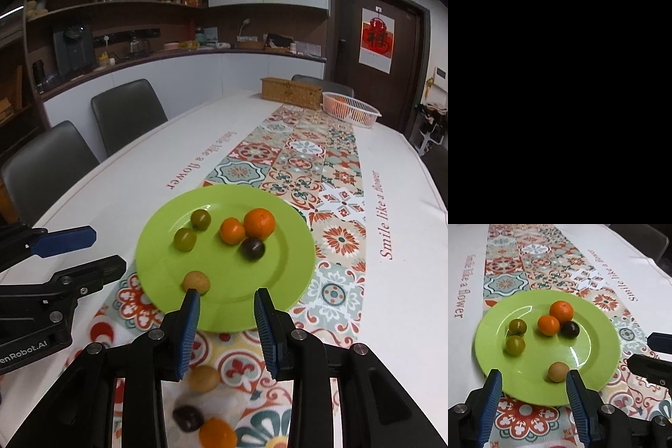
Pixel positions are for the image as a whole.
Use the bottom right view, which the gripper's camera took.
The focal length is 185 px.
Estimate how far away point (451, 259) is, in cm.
49.6
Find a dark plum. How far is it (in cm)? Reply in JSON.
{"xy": [570, 329], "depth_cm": 27.9}
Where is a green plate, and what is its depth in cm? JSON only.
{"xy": [590, 372], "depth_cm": 23.8}
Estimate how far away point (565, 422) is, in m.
0.204
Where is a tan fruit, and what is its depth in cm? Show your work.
Position in the image: (558, 371)
Edge pixels: (553, 381), (562, 362)
Apparent span = sqrt((562 - 553)^2 + (381 - 362)^2) = 21 px
Physical span ≈ 2.7 cm
Depth = focal length * physical span / apparent span = 185 * 2.7 / 21 = 23.8 cm
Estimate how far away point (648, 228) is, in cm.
58.4
